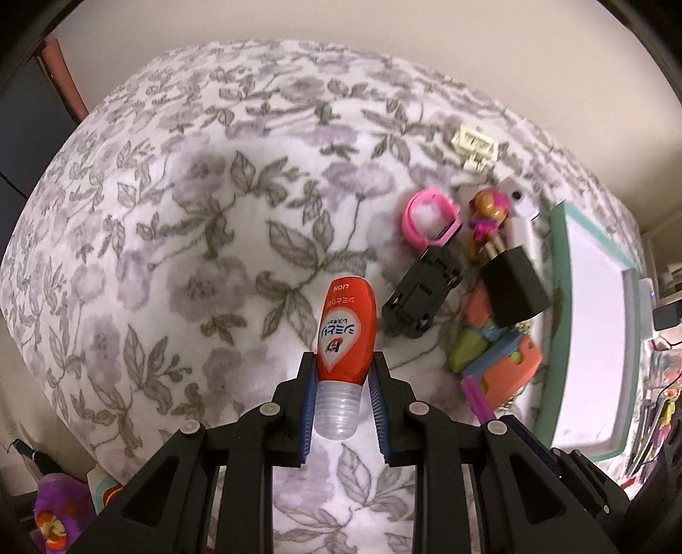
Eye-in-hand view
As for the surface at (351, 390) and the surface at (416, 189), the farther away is the surface at (416, 189).
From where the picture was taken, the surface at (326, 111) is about 0.252 meters away.
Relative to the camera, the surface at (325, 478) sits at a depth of 0.159 meters.
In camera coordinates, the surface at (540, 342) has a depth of 0.200 meters.
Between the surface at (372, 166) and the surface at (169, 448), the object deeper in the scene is the surface at (372, 166).
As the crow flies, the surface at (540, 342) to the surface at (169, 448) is 0.288 meters.
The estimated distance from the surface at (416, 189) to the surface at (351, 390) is 0.198 meters.
